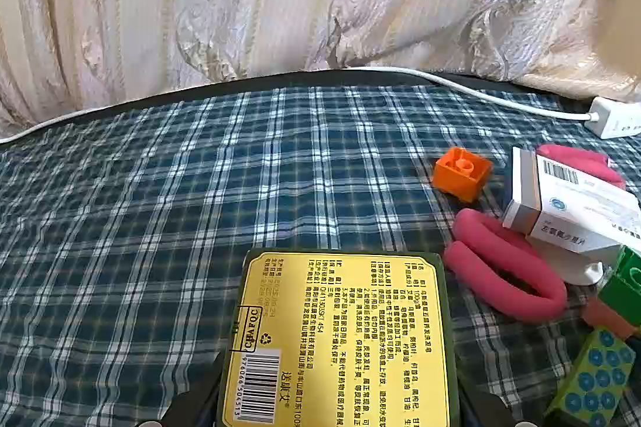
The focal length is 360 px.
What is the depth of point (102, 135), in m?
0.311
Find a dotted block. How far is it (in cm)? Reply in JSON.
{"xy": [590, 393], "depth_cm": 12.9}
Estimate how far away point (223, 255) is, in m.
0.202
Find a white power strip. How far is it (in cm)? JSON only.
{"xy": [620, 119], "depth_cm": 30.7}
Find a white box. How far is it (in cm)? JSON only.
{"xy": [555, 203], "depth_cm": 17.3}
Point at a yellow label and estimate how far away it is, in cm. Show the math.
Location: (336, 345)
Opposite edges: (232, 347), (445, 353)
Size in pixels = sqrt((445 - 232)^2 + (353 - 347)^2) = 213 px
Actual size: about 5.9 cm
Distance from the camera = focal length * actual size / size in pixels = 360 * 5.9 / 213 = 10.0 cm
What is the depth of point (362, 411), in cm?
8.6
